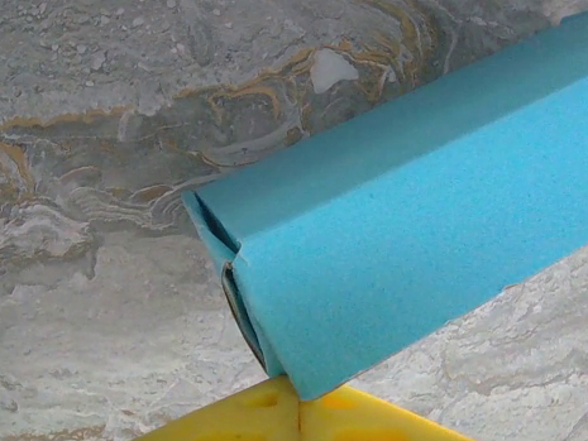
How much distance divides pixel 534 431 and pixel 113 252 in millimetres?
242

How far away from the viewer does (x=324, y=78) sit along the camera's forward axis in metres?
0.218

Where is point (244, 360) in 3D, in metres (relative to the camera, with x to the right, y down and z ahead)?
(-0.022, 0.064, 0.226)

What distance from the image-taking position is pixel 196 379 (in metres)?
0.222

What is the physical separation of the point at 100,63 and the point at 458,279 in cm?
16.7

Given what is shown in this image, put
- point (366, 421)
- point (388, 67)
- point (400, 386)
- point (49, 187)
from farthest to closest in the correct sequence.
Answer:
point (400, 386)
point (388, 67)
point (49, 187)
point (366, 421)

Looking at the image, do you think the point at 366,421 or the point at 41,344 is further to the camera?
the point at 41,344

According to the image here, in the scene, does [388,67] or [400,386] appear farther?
[400,386]

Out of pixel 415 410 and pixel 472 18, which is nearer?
pixel 472 18

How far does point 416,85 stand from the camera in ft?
0.751

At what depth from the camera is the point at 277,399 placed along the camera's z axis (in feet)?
0.262

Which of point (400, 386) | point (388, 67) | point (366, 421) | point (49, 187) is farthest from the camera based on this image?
point (400, 386)

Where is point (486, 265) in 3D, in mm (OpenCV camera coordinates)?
(35, 8, 89)

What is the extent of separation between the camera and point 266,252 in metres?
0.085

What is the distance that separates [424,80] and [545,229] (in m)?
0.153

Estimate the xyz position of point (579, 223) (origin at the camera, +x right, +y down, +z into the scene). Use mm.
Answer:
(54, 0, 94)

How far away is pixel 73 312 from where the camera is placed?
20.5 centimetres

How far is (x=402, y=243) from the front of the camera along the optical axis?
8.8 centimetres

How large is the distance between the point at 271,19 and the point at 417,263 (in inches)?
6.13

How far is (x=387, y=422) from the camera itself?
72mm

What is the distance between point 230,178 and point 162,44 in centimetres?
6.1

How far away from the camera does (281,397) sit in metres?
0.080

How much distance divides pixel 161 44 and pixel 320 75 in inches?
2.68
